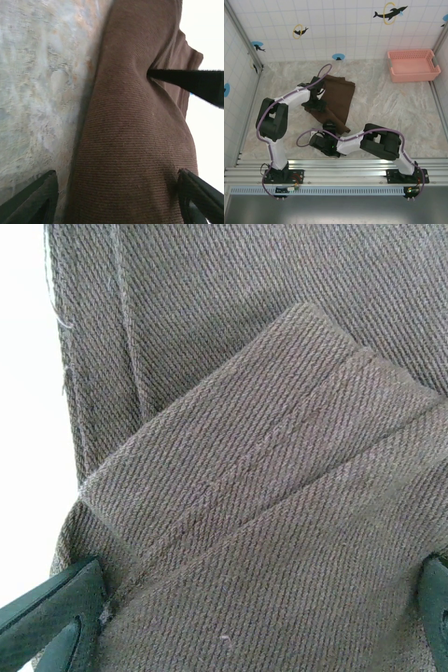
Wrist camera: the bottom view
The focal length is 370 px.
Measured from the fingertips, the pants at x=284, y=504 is 0.9in away.
